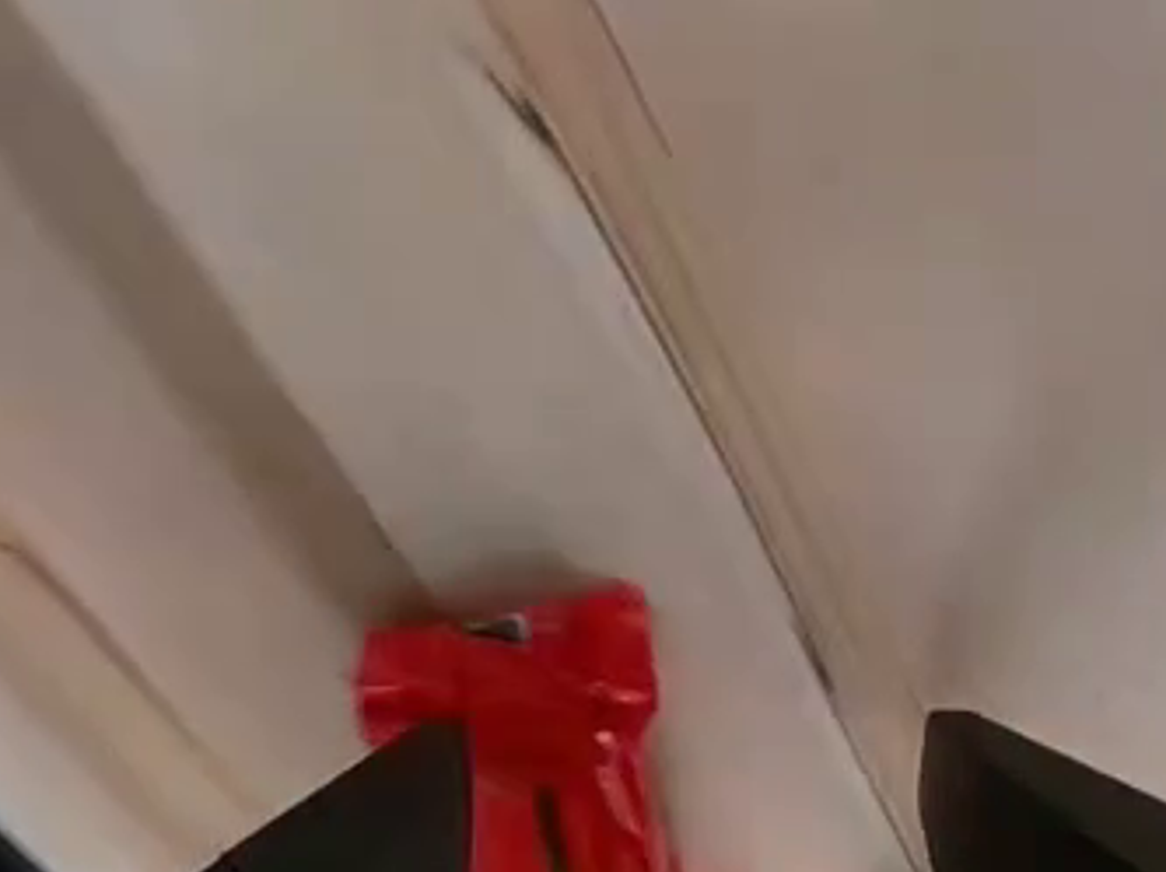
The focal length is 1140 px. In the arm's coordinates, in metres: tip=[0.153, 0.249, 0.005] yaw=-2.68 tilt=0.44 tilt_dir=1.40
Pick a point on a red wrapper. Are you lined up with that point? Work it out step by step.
Red wrapper: pixel (572, 807)
Spot straight below the gripper: (740, 685)
Gap right in the image ≈ -0.015 m
Gap up in the image ≈ -0.010 m
Image right, in the arm's axes = (cos(yaw), sin(yaw)) = (cos(-2.68), sin(-2.68)) = (-0.895, -0.445)
Image up, in the arm's axes = (-sin(yaw), cos(yaw)) = (0.445, -0.895)
Move = gap right · image right + gap up · image up = -0.015 · (-0.895, -0.445) + (-0.010) · (0.445, -0.895) = (0.009, 0.016) m
New position = tip + move = (0.153, 0.249) + (0.009, 0.016) = (0.162, 0.265) m
Length of the move = √(0.009² + 0.016²) = 0.018 m
Lined up (within 0.02 m)? 0.018 < 0.02, so yes
